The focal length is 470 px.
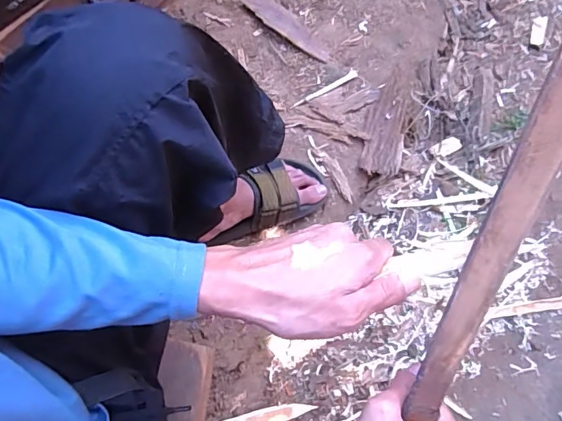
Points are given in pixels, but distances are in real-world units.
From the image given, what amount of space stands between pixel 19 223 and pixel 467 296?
31.3 cm

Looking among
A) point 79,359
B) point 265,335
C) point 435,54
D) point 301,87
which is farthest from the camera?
point 435,54

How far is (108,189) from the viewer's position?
1.028 ft

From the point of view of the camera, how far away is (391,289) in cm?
32.5

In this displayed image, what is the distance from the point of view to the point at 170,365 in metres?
0.607

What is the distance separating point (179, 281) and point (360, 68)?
26.59 inches

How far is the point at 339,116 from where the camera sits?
0.825 meters

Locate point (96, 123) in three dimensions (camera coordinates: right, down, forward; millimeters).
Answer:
(-116, -54, 294)

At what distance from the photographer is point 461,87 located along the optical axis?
95.6cm

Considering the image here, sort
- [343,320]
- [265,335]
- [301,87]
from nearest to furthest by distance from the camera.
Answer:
[343,320]
[265,335]
[301,87]

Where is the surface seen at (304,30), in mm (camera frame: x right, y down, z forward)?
(43, -334, 872)

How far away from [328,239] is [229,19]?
675 millimetres

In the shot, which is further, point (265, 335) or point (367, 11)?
point (367, 11)

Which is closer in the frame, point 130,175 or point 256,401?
point 130,175

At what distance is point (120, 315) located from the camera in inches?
12.43

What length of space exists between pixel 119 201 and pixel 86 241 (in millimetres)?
35

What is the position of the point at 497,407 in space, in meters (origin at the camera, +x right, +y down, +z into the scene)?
(0.333, 0.303, 0.716)

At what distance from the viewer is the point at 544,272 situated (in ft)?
2.580

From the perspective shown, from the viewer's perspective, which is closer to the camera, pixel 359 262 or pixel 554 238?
pixel 359 262

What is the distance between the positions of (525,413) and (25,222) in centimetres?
72.6

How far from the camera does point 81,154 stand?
0.986 ft

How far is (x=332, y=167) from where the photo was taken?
0.803m

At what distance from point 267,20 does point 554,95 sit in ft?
2.192
